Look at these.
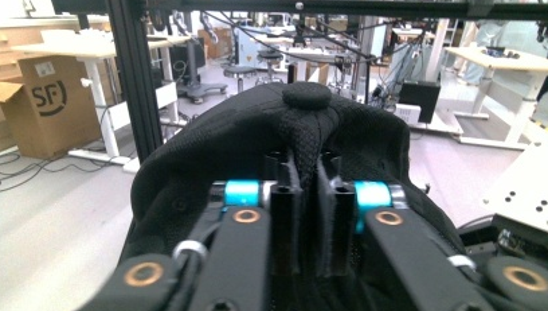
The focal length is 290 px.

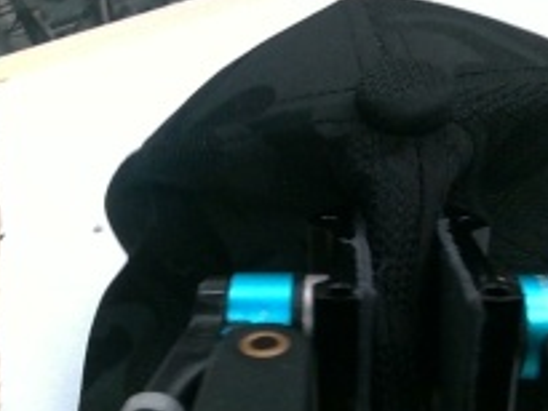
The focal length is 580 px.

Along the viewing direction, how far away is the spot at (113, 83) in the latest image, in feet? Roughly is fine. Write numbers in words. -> one foot
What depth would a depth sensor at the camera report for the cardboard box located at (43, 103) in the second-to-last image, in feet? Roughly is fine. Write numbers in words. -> six feet
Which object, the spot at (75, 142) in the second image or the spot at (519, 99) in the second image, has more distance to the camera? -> the spot at (75, 142) in the second image
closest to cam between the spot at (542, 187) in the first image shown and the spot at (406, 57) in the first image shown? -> the spot at (542, 187) in the first image shown
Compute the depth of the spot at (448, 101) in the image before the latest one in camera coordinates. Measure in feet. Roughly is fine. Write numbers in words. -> twelve feet
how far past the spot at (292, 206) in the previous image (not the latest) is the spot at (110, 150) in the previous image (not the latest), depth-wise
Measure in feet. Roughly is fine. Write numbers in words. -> six feet
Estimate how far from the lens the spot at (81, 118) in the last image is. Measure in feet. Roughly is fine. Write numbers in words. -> one foot
